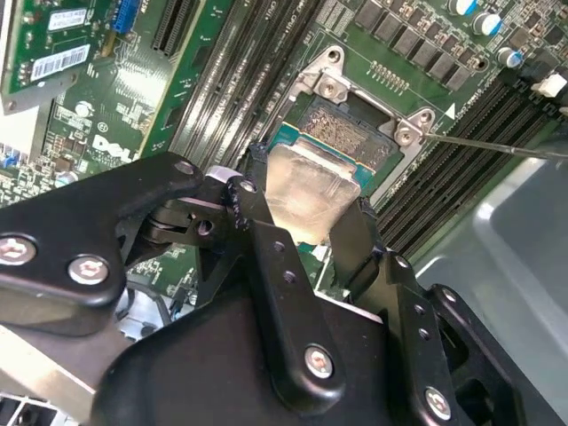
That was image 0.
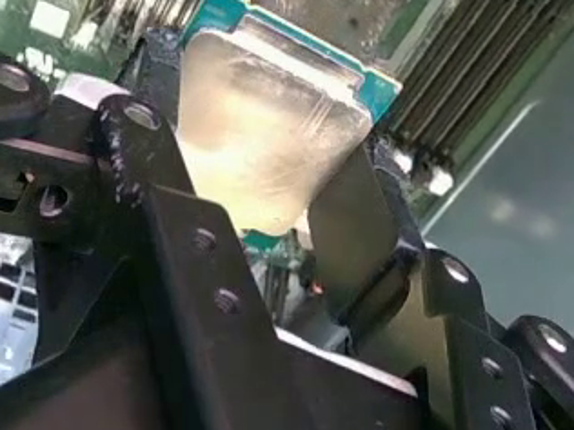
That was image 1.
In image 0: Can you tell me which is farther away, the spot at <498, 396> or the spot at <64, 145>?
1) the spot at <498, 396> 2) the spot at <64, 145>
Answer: 2)
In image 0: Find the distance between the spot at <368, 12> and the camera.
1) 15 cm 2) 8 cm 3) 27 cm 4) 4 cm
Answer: 1)
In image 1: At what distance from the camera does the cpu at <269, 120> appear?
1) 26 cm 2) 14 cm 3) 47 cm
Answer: 2)
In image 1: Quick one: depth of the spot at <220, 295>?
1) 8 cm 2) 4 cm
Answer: 1)
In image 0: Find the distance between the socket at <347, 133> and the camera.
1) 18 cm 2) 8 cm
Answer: 1)
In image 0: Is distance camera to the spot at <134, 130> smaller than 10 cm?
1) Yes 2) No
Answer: 2)
